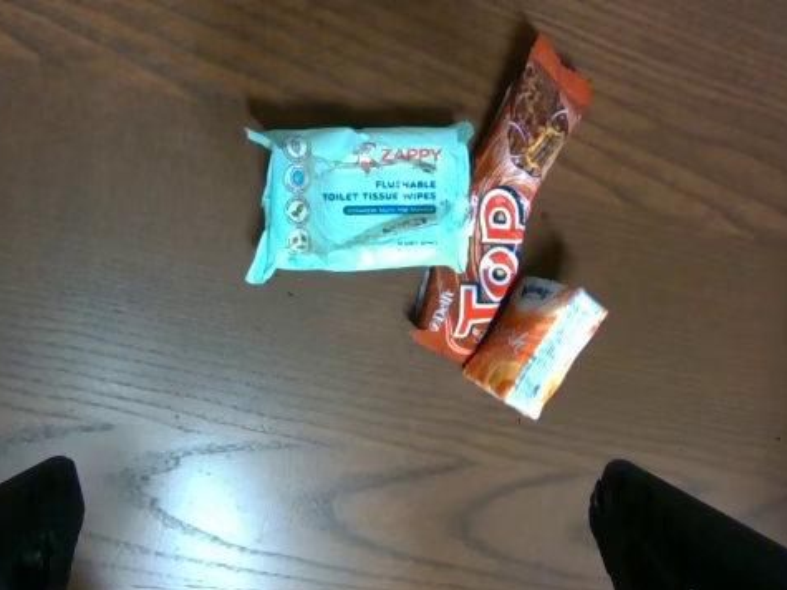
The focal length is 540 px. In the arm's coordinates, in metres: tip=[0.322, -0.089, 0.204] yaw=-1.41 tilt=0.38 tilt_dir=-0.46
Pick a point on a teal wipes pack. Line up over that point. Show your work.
Teal wipes pack: pixel (368, 188)
Spot straight below the gripper: (244, 304)
Gap right in the image: about 0.061 m
Gap up in the image: about 0.064 m
Image right, in the arm's axes = (cos(yaw), sin(yaw)) = (cos(-1.41), sin(-1.41)) = (0.160, -0.987)
Image up, in the arm's axes = (-sin(yaw), cos(yaw)) = (0.987, 0.160)
Move = gap right * image right + gap up * image up = 0.061 * (0.160, -0.987) + 0.064 * (0.987, 0.160) = (0.073, -0.050) m
Target = tip + move = (0.322, -0.089) + (0.073, -0.050) = (0.395, -0.139) m
Length of the move = sqrt(0.073^2 + (-0.050)^2) = 0.088 m
Lined up to begin with (within 0.02 m)? 0.088 >= 0.02, so no
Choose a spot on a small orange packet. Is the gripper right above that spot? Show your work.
Small orange packet: pixel (519, 363)
Spot straight below the gripper: (244, 304)
Gap right in the image: about 0.142 m
Gap up in the image: about -0.027 m
Image right, in the arm's axes = (cos(yaw), sin(yaw)) = (cos(-1.41), sin(-1.41)) = (0.160, -0.987)
Image up, in the arm's axes = (-sin(yaw), cos(yaw)) = (0.987, 0.160)
Move = gap right * image right + gap up * image up = 0.142 * (0.160, -0.987) + (-0.027) * (0.987, 0.160) = (-0.004, -0.144) m
Target = tip + move = (0.322, -0.089) + (-0.004, -0.144) = (0.318, -0.233) m
Length of the move = sqrt((-0.004)^2 + (-0.144)^2) = 0.144 m
Lined up (within 0.02 m)? 0.144 >= 0.02, so no
